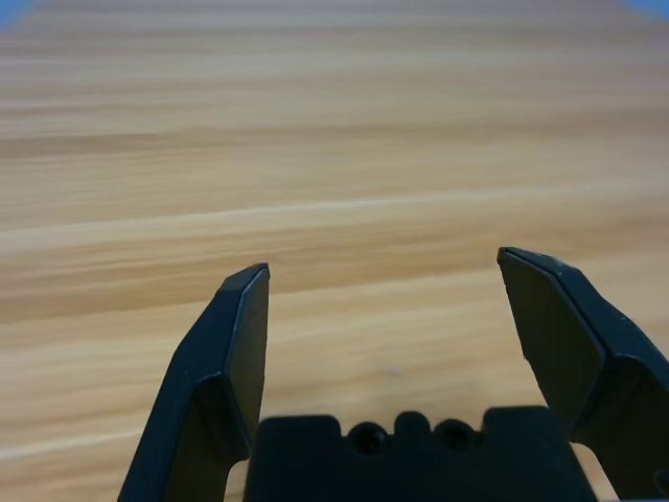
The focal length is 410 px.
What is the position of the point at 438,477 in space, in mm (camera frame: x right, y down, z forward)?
(14, 30, 54)

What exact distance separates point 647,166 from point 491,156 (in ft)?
0.507

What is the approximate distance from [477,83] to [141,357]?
0.400 m

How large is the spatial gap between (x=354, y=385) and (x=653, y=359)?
17.4 cm

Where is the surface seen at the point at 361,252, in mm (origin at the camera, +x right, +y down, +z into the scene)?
(18, -1, 283)

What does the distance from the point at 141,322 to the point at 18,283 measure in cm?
8.2

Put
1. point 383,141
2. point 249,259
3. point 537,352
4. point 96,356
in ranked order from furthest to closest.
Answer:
point 383,141, point 249,259, point 96,356, point 537,352

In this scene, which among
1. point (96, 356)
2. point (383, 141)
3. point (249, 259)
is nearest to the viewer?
point (96, 356)

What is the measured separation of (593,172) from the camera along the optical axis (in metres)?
0.364

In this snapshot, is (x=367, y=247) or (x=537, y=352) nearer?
(x=537, y=352)

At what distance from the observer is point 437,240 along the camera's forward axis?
11.67 inches

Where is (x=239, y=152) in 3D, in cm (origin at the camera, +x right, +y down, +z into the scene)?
(-7.6, -8.2, 33.0)

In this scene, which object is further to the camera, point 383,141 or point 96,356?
point 383,141

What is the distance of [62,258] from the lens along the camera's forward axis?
0.258 m

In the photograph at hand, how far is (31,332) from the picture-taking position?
0.227 m

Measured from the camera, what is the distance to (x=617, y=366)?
0.074 meters

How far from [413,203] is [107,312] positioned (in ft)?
0.718

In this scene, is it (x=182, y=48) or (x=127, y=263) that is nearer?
(x=127, y=263)

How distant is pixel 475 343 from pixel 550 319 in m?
0.170

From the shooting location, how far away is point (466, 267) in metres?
0.286

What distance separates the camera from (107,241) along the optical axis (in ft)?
0.888

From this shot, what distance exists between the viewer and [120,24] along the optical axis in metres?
0.394

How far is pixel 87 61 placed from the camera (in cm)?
36.0
